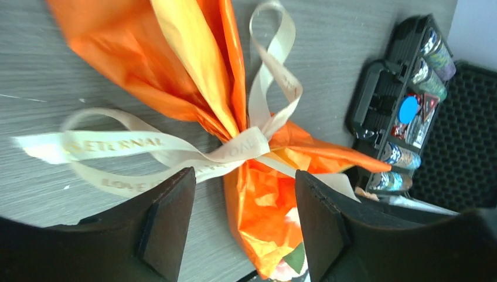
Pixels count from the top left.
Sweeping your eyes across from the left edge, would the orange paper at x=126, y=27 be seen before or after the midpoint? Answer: before
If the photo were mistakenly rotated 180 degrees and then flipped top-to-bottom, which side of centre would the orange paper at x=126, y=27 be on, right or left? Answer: right
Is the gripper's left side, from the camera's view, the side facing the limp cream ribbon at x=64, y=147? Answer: yes
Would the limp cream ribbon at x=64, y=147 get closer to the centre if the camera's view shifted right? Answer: no
